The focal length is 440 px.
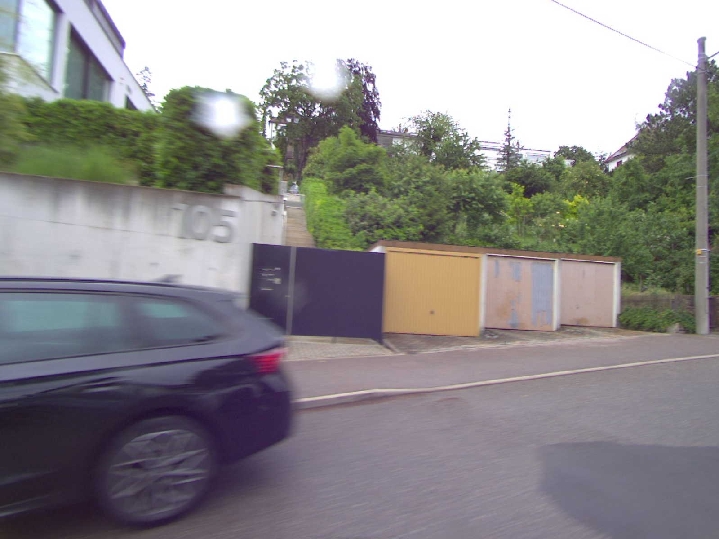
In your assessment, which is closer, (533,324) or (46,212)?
(46,212)

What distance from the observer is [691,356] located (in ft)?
30.0

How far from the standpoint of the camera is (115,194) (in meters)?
6.34

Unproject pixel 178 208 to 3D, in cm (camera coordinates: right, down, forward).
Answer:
(-280, -90, 683)

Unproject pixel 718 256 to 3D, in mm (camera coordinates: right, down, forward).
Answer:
(17920, -609, 22241)

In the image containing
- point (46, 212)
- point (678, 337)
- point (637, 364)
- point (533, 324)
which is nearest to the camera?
point (46, 212)

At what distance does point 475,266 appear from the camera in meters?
12.0

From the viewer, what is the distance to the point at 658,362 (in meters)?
8.36

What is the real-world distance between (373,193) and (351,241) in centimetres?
331

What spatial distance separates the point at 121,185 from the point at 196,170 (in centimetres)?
125

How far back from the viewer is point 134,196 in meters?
6.50

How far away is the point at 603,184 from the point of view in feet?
145

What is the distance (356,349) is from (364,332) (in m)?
1.52

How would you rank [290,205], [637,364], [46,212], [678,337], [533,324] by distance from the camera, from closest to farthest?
[46,212] < [637,364] < [678,337] < [533,324] < [290,205]

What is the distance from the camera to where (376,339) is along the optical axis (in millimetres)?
10991

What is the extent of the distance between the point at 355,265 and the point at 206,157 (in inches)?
166

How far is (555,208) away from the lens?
33.1 meters

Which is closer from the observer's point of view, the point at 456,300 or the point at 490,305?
the point at 456,300

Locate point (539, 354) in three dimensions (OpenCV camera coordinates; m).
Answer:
(3.54, 1.60, 8.76)

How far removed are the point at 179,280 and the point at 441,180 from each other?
18989 millimetres

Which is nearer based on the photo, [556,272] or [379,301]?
[379,301]

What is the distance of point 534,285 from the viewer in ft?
44.8

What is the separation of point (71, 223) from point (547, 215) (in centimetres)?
2685
